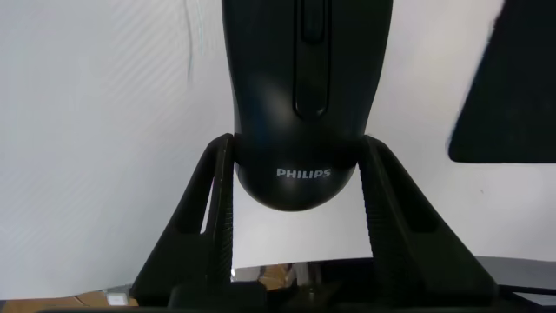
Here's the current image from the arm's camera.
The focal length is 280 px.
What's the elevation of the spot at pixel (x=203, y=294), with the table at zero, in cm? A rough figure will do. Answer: It's 16 centimetres up.
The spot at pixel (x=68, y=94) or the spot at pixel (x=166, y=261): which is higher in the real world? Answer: It's the spot at pixel (x=166, y=261).
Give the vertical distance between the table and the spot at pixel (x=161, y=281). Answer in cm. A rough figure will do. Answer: Its height is 15 centimetres.
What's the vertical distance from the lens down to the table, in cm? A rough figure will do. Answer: It's 20 centimetres up.
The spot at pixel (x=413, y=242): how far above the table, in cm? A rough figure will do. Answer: It's 15 centimetres up.
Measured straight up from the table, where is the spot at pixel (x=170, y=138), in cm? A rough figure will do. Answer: It's 0 centimetres up.
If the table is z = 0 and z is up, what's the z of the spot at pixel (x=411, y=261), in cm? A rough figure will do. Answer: Its height is 15 centimetres.
